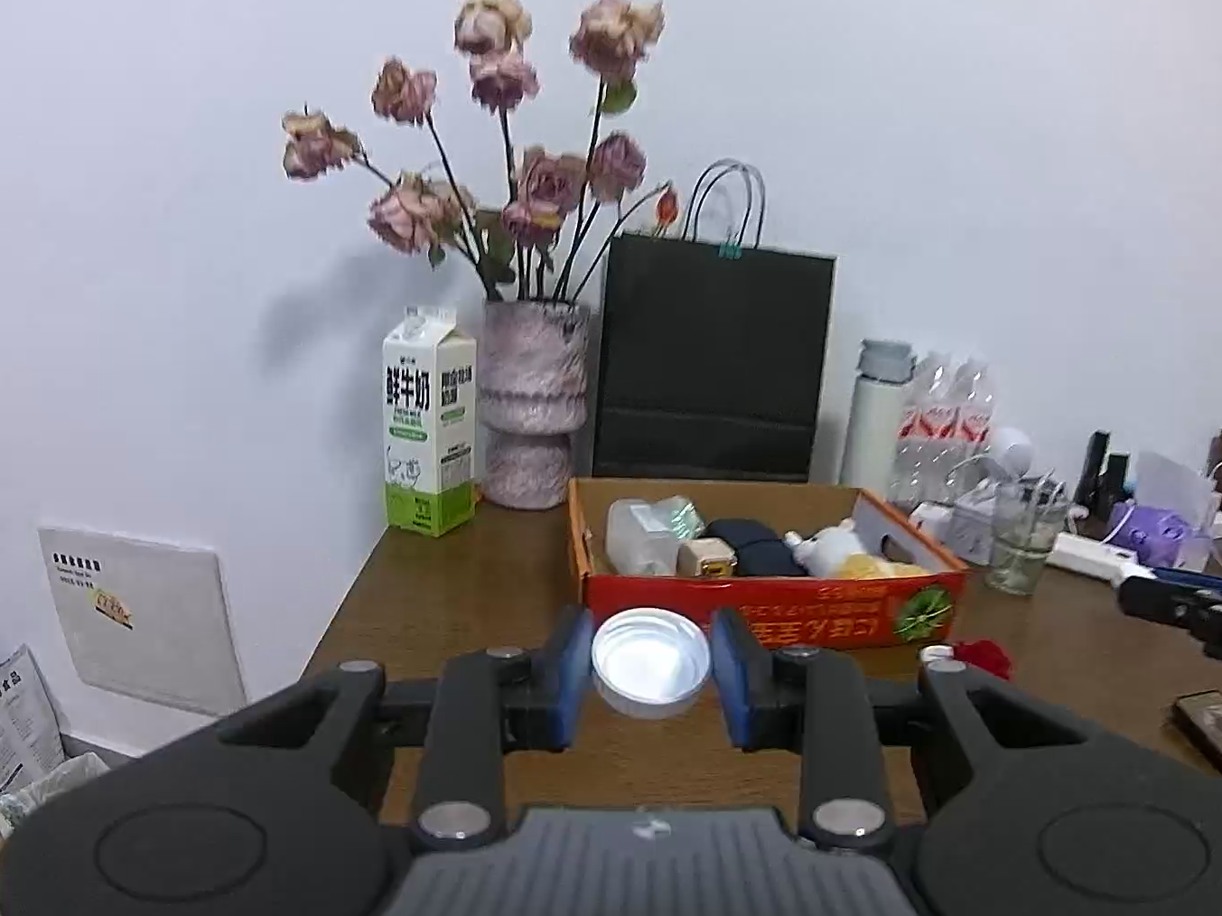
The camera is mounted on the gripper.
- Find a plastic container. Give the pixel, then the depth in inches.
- (x=639, y=543), 22.4in
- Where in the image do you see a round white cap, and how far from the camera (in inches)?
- (x=649, y=662), 5.6in
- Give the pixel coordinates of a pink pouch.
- I can't tell, because I don't see any pink pouch.
